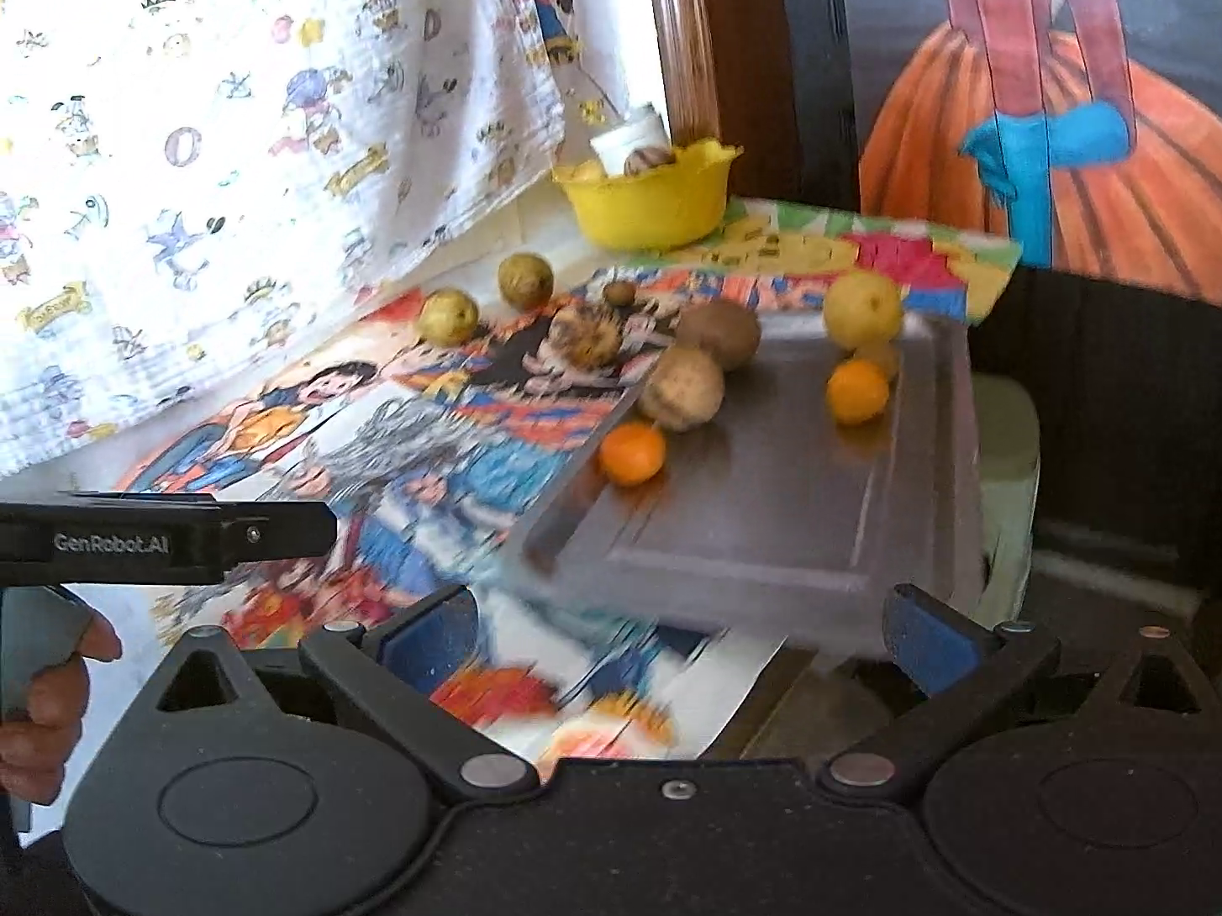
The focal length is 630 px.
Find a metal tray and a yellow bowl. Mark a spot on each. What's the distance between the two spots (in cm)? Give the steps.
Metal tray: at (777, 520), depth ≈ 28.6 cm
Yellow bowl: at (670, 206), depth ≈ 61.6 cm
Offset in the image plane ≈ 28.1 cm
Depth offset = 61.6 - 28.6 = 33.0 cm
Total distance = sqrt(offset in the image plane^2 + depth offset^2) = sqrt(28.1^2 + 33.0^2) = 43.3 cm
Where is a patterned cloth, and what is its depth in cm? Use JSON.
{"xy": [277, 76], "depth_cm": 38.3}
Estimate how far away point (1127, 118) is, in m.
0.590
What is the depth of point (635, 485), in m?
0.324
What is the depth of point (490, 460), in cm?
35.9
